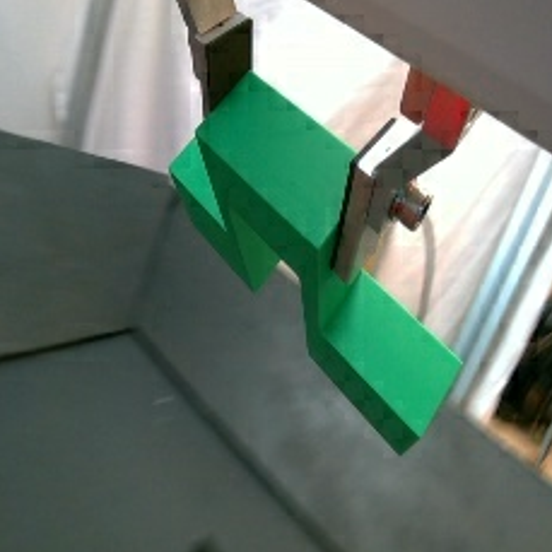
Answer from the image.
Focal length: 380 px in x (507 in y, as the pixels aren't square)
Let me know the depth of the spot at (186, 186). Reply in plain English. It's about 192mm away.
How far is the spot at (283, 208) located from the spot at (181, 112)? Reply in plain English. Estimated: 704mm.
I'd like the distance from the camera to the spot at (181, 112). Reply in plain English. Somewhere near 754mm.
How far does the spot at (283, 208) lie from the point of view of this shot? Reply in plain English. About 119mm from the camera.
